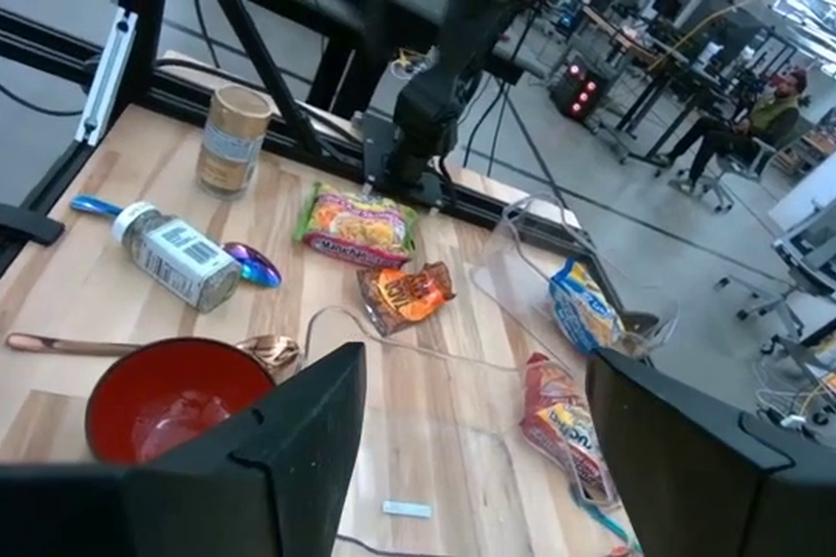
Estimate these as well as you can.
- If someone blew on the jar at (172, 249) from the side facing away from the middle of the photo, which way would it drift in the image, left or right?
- Right
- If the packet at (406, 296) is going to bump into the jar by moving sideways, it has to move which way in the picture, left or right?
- Left
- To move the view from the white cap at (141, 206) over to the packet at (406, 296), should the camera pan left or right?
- Right
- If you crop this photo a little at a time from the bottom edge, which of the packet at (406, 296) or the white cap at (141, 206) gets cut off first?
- The packet
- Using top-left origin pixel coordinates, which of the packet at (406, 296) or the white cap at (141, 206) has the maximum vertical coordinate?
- The packet
